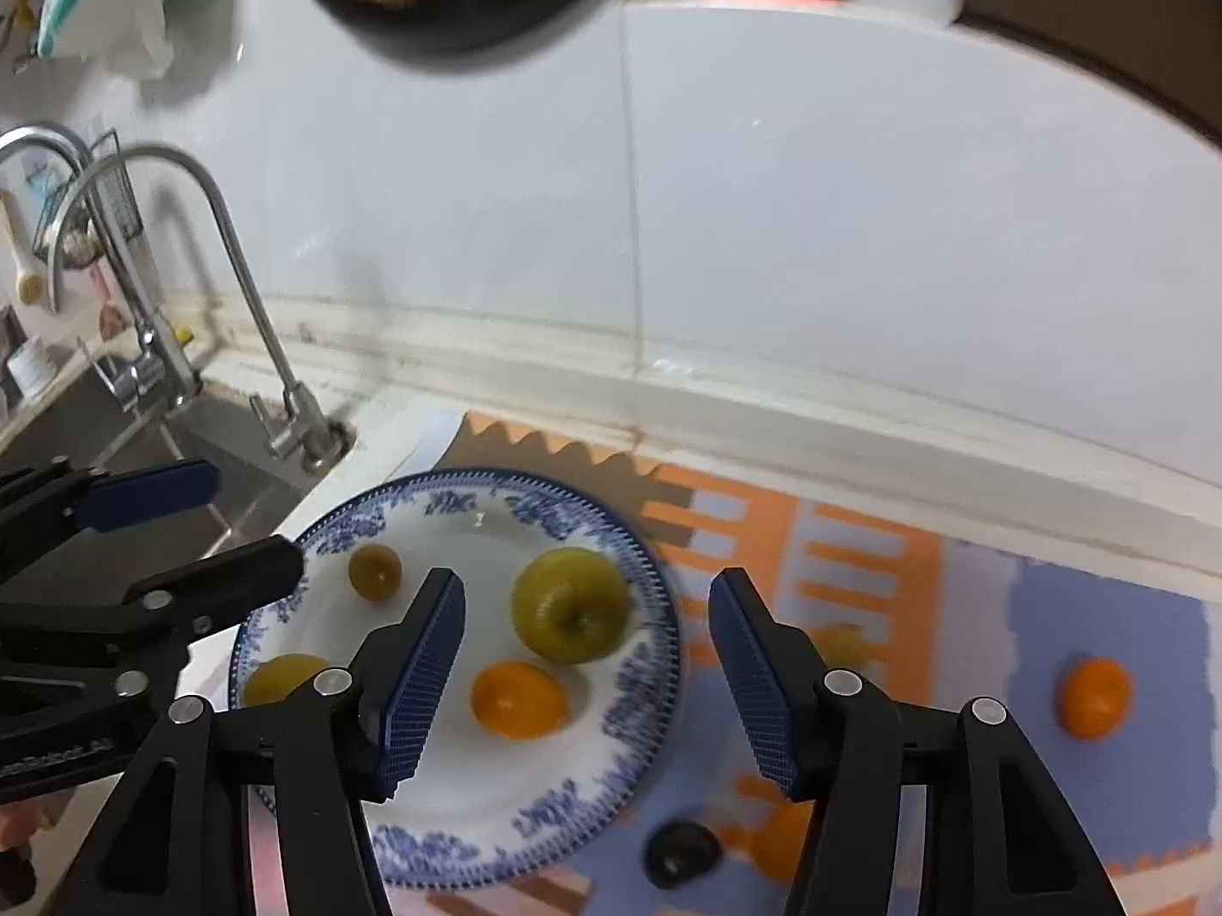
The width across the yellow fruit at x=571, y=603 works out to 47mm.
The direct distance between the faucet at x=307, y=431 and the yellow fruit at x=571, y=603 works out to 250mm.
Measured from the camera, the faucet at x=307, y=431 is 343mm away.
